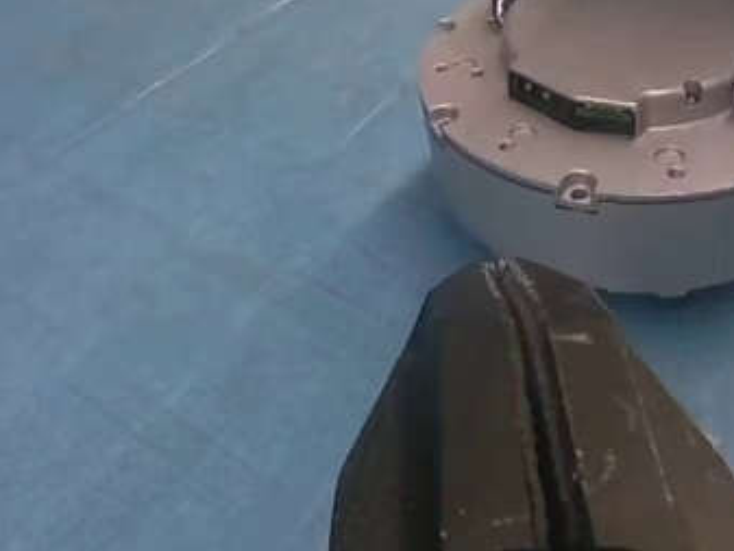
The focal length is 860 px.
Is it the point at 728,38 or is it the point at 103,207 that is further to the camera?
the point at 103,207

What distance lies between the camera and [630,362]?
75 mm

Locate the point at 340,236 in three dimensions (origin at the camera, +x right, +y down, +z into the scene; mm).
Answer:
(-6, -10, 210)

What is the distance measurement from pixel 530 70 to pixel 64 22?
0.211m

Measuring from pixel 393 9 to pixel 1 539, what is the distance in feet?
0.637

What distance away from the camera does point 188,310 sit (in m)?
0.205

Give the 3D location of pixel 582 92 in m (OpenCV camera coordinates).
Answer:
(0.044, -0.037, 0.171)

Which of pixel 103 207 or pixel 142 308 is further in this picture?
pixel 103 207

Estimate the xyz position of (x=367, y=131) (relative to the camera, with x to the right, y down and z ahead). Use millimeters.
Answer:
(0, -40, 237)

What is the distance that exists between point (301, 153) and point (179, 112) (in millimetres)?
50

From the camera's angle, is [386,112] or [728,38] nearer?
[728,38]

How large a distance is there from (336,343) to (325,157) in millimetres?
64

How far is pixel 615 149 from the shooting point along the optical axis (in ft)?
0.544

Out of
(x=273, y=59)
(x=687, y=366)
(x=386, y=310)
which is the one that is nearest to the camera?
(x=687, y=366)

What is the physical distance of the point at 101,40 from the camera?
0.304 meters

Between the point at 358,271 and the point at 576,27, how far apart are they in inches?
2.94

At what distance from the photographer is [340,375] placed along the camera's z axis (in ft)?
0.598

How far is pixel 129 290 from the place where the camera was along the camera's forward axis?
0.213 m

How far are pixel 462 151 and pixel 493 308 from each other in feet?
0.320

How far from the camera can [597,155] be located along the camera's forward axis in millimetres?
165

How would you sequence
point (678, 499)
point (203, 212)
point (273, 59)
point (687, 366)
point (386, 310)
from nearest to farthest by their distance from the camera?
point (678, 499), point (687, 366), point (386, 310), point (203, 212), point (273, 59)

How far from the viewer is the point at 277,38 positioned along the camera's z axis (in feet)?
0.922

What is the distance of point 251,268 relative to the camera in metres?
0.209
